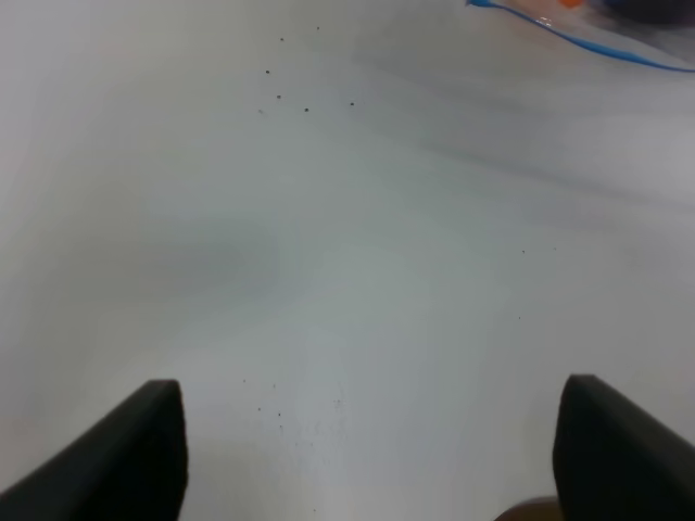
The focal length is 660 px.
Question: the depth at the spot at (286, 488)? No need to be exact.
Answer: About 364 millimeters

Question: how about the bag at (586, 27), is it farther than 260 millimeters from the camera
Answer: Yes

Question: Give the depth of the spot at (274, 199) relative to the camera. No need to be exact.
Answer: About 438 millimeters

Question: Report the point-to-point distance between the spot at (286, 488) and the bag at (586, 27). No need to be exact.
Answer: About 409 millimeters

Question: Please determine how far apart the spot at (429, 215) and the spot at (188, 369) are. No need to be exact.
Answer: About 183 millimeters

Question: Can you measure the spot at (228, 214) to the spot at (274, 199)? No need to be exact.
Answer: About 32 millimeters

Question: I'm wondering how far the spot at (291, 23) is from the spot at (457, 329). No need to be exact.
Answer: About 269 millimeters

